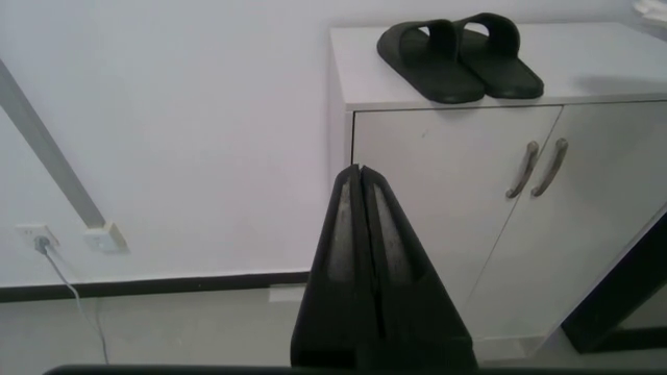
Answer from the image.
Question: Which is at a greater distance from the camera, the point at 170,303 or the shut doors at 448,193?
Answer: The point at 170,303.

Question: Which of the point at 386,57 or the point at 251,56 is the shorter distance from the camera?
Answer: The point at 386,57.

Question: Give me the range from the camera to the point at 292,207.
Answer: Approx. 90.2 cm.

Question: dist the point at 519,326 to the shut doors at 448,193?
Answer: Approx. 59.0 cm.

